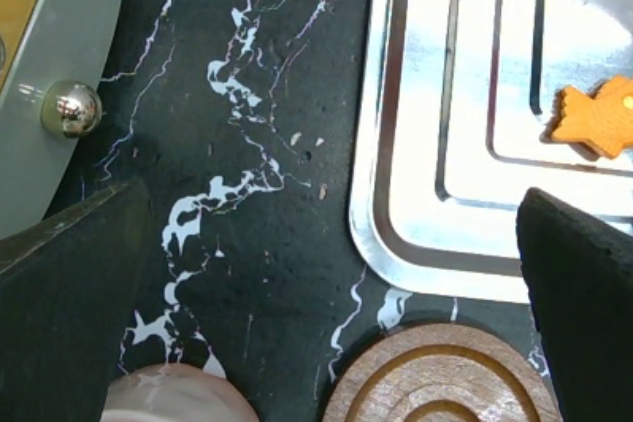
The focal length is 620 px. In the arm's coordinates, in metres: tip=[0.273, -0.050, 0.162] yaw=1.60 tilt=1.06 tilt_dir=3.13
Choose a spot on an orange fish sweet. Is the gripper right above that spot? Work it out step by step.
Orange fish sweet: pixel (632, 111)
Going straight down, the gripper lands at: (317, 221)
Offset right in the image ≈ 0.149 m
Offset up in the image ≈ 0.051 m
Image right, in the arm's axes = (cos(yaw), sin(yaw)) = (cos(1.60), sin(1.60)) = (-0.029, 1.000)
Image up, in the arm's axes = (-sin(yaw), cos(yaw)) = (-1.000, -0.029)
Move = offset right × image right + offset up × image up = 0.149 × (-0.029, 1.000) + 0.051 × (-1.000, -0.029) = (-0.055, 0.148) m
Goal = tip + move = (0.273, -0.050) + (-0.055, 0.148) = (0.218, 0.098) m
Distance to move = √((-0.055)² + 0.148²) = 0.158 m
Lined up (within 0.02 m)? 0.158 ≥ 0.02, so no
